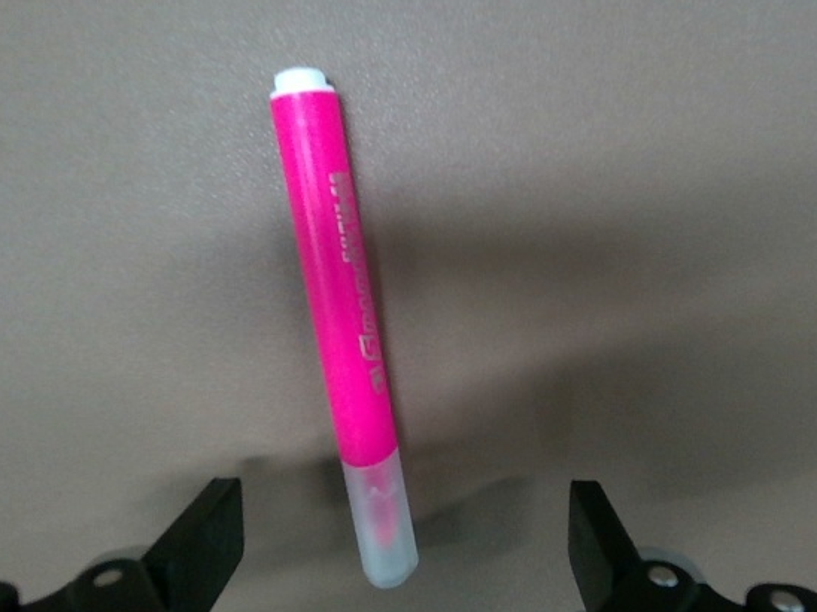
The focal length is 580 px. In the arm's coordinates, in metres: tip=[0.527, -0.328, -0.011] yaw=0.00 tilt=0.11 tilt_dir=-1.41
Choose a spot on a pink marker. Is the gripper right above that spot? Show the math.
Pink marker: pixel (307, 115)
Going straight down, the gripper lands at: (406, 495)
Error right in the picture: about -0.017 m
Error up in the picture: about 0.104 m
Picture right, in the arm's axes = (cos(yaw), sin(yaw)) = (cos(0.00), sin(0.00)) = (1.000, 0.000)
Picture up, in the arm's axes = (-sin(yaw), cos(yaw)) = (0.000, 1.000)
Move = error right * picture right + error up * picture up = -0.017 * (1.000, 0.000) + 0.104 * (0.000, 1.000) = (-0.017, 0.104) m
Goal = tip + move = (0.527, -0.328) + (-0.017, 0.104) = (0.510, -0.224) m
Length of the move = sqrt((-0.017)^2 + 0.104^2) = 0.105 m
Lined up (within 0.02 m)? 0.105 >= 0.02, so no
